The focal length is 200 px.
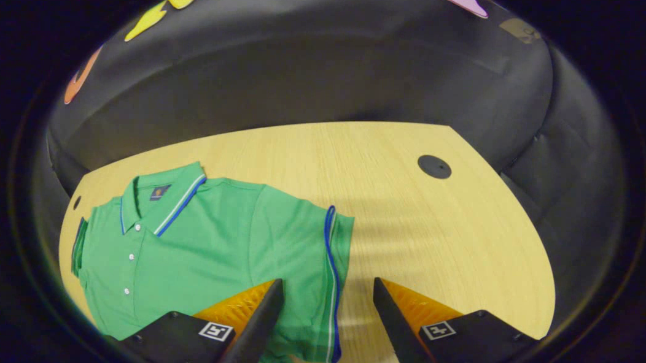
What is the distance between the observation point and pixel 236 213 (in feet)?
0.641

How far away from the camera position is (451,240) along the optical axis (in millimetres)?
164

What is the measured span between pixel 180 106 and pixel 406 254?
1.404ft

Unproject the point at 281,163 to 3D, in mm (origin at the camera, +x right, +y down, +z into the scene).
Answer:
(-54, -28, 256)

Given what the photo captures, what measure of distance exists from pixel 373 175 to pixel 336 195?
5.8 cm

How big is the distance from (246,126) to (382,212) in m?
0.296

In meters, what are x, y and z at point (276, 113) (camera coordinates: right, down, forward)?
(-0.084, -0.140, 0.329)

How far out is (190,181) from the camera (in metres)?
0.225

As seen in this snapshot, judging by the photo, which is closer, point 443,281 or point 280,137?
point 443,281

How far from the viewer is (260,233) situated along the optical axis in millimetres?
179

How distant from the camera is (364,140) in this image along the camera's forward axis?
0.295 meters

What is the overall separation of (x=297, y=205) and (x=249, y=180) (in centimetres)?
7.8

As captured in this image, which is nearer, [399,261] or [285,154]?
[399,261]

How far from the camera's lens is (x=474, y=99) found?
0.980ft

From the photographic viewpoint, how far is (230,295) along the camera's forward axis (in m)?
0.126

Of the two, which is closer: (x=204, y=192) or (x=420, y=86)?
(x=204, y=192)

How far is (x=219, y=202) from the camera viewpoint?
7.89 inches

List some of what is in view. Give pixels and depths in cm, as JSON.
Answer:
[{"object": "round black cap", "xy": [434, 166], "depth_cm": 25.1}]
